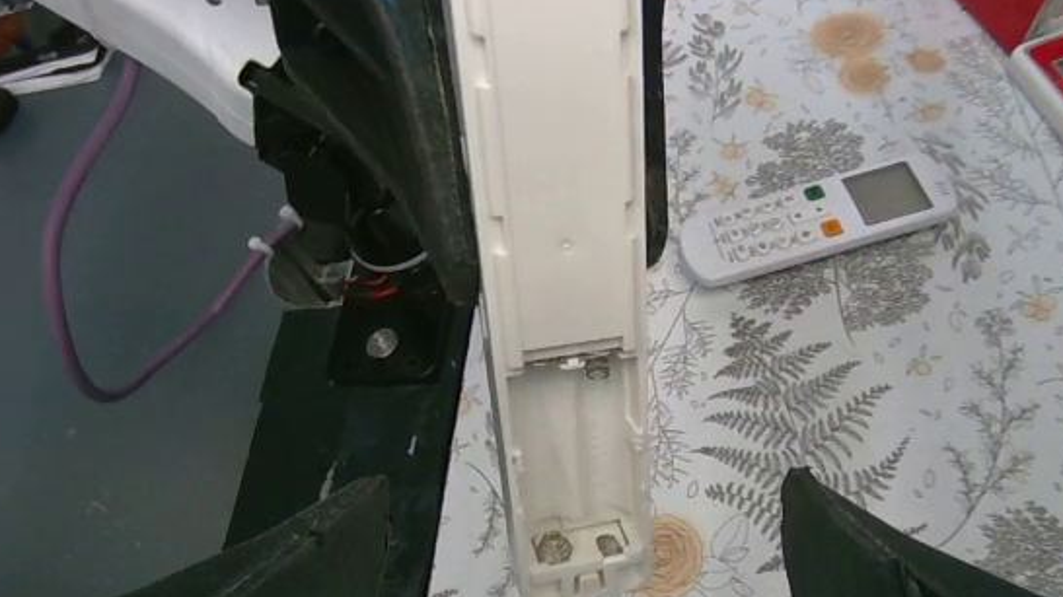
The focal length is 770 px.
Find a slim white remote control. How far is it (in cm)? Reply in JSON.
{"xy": [900, 197], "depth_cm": 40.3}
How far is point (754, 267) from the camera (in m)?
0.401
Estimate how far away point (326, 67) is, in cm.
16.0
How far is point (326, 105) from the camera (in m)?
0.159
